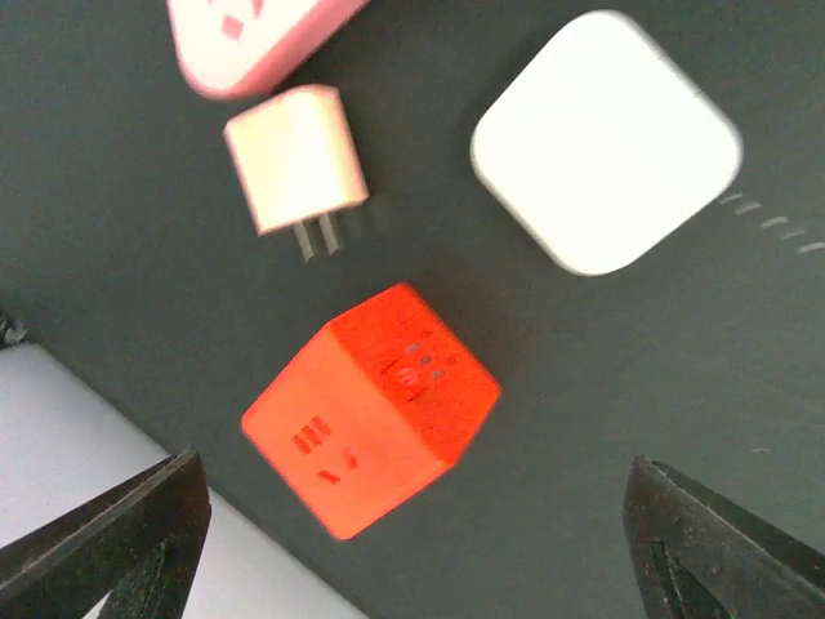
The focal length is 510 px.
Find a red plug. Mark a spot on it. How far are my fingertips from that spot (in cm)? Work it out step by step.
Where the fingertips would meet: pixel (416, 488), depth ≈ 9.6 cm
Red plug: pixel (379, 405), depth ≈ 15.2 cm
Ahead = object depth − fingertip depth = 15.2 − 9.6 = 5.6 cm
Right of the fingertips ≈ -1.1 cm
Down from the fingertips ≈ -0.6 cm
Distance = √(ahead² + right² + down²) = √(5.6² + (-1.1)² + (-0.6)²) = 5.7 cm
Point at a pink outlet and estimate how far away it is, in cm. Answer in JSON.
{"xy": [236, 45], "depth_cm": 17.0}
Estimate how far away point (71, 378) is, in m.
0.35
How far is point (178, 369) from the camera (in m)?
0.28
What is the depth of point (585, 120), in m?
0.15
